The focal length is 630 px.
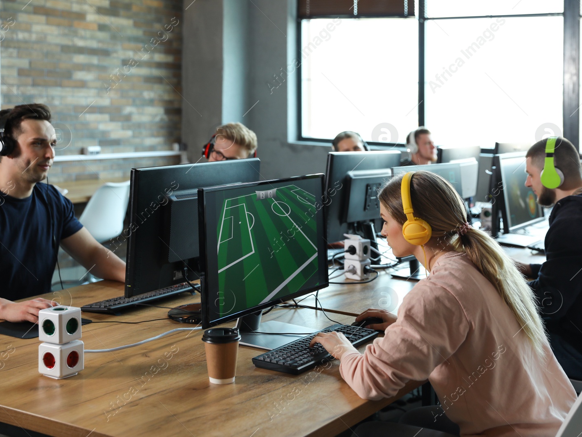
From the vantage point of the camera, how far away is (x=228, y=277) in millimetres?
1543

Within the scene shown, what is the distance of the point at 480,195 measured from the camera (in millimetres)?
4163

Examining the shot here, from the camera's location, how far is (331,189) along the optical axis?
8.16ft

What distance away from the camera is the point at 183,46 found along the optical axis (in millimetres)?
5888

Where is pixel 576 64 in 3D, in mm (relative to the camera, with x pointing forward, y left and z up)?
(4387, -2006, 1082)

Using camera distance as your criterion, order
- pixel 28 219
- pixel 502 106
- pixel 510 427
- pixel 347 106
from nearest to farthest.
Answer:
pixel 510 427, pixel 28 219, pixel 502 106, pixel 347 106

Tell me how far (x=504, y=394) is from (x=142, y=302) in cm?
119

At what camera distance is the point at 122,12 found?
17.4 ft

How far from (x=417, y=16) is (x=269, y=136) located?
171 centimetres

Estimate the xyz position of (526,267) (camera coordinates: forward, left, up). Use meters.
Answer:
(2.44, -0.92, -0.19)

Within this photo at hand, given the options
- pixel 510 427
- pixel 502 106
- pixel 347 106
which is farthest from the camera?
pixel 347 106

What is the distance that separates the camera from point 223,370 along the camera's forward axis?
4.54ft

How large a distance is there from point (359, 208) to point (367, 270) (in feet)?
1.01

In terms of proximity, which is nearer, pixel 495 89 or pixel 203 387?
pixel 203 387

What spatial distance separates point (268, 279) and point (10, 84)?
3659 millimetres

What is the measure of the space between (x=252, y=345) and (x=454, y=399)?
0.54m

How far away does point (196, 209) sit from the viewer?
1.89 metres

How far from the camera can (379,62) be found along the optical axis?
214 inches

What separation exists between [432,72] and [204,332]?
425 centimetres

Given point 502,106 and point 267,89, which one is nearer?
point 502,106

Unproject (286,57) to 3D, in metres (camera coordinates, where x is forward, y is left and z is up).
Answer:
(5.71, 0.04, 1.46)

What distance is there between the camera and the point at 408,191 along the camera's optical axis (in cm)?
145

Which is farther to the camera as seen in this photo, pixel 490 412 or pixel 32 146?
pixel 32 146
